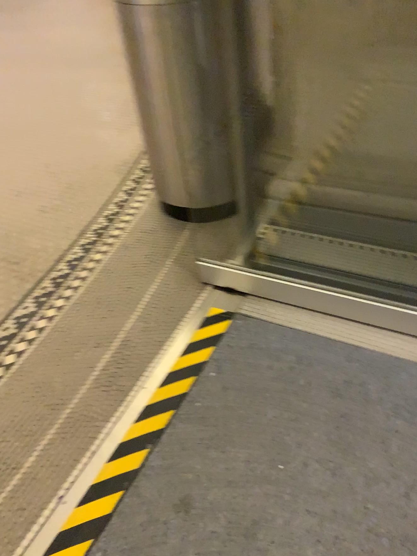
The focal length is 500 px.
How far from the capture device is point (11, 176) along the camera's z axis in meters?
3.06

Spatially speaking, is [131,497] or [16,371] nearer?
[131,497]

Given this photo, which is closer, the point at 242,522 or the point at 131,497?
the point at 242,522

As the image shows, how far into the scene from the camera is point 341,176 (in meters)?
2.13

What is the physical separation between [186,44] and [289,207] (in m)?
0.86

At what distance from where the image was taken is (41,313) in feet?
6.70

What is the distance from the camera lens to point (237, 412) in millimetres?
1587

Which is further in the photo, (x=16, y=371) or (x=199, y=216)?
(x=199, y=216)

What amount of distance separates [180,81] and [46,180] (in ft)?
4.33

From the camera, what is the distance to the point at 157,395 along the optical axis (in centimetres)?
167

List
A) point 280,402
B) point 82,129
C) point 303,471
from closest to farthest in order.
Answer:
point 303,471, point 280,402, point 82,129

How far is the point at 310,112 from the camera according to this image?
2.16m

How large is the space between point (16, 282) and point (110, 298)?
0.49 metres

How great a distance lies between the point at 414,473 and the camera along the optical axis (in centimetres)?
137

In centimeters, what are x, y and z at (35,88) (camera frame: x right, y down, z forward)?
(-152, -165, 432)

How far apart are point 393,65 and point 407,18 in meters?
0.16

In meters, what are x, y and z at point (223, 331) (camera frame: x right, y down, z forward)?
(0.06, 0.20, 1.85)

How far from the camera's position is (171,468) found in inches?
57.8

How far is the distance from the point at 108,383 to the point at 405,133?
144 cm

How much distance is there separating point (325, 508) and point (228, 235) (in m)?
1.31

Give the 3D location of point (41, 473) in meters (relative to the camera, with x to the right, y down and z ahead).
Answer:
(-0.49, 0.58, 1.50)

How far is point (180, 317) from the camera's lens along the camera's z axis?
1.94 meters

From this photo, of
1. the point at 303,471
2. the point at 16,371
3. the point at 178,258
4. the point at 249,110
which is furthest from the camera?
the point at 178,258
